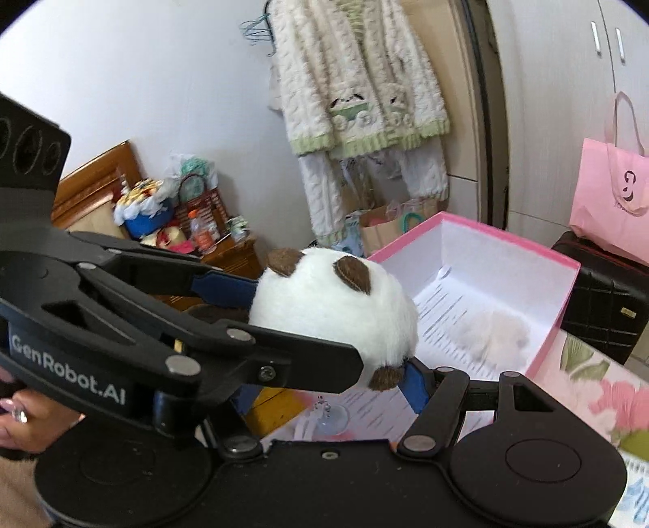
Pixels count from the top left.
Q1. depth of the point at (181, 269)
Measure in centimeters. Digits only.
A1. 14.2

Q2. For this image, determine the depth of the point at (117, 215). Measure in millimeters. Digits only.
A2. 909

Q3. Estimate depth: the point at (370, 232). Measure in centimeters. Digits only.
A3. 107.3

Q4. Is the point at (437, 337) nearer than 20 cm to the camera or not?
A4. Nope

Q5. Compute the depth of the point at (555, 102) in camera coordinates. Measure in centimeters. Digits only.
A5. 52.7

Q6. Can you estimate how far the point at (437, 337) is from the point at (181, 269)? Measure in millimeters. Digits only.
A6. 303

